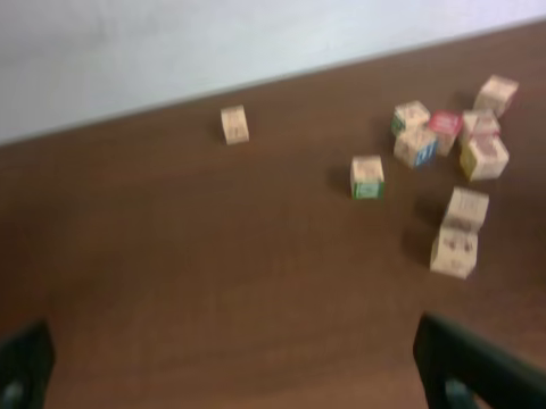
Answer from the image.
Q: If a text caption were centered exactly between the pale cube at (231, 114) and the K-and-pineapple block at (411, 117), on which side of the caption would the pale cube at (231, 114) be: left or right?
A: left
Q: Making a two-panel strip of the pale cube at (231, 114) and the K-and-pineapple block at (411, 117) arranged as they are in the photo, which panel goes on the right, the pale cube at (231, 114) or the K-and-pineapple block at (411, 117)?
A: the K-and-pineapple block
